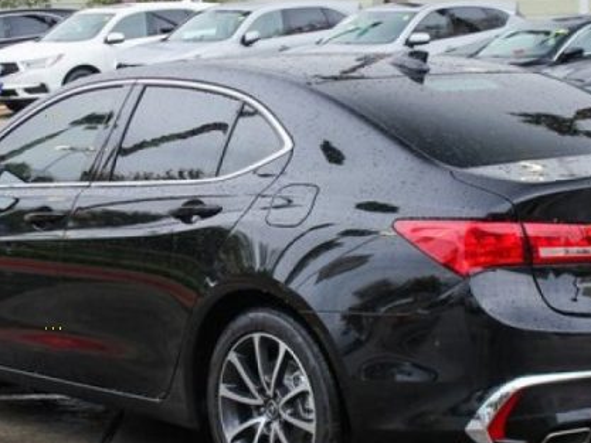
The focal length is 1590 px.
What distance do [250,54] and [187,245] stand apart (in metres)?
1.43

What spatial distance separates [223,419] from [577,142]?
1.57 meters

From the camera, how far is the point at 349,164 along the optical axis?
533cm

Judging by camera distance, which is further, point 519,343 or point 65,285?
point 65,285

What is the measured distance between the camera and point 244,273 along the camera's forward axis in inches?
211

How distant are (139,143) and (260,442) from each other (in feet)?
4.36

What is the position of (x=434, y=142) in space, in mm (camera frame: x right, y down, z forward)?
(465, -266, 5331)

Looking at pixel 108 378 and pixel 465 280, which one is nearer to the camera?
pixel 465 280

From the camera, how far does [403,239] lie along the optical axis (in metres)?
5.01

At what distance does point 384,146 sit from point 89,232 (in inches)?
53.7

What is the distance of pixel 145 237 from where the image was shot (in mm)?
5818

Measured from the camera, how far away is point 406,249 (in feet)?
16.4

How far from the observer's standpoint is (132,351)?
588cm

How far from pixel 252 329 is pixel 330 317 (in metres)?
0.39

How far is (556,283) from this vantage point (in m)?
4.88

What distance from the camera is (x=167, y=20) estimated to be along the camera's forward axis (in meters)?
27.1

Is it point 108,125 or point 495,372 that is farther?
point 108,125

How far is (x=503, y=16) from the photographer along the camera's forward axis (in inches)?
984

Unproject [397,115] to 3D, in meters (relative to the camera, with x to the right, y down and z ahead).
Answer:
(0.35, -0.37, 5.50)

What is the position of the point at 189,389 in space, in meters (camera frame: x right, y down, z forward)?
(-0.38, 0.60, 5.68)

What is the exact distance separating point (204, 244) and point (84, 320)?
2.54ft
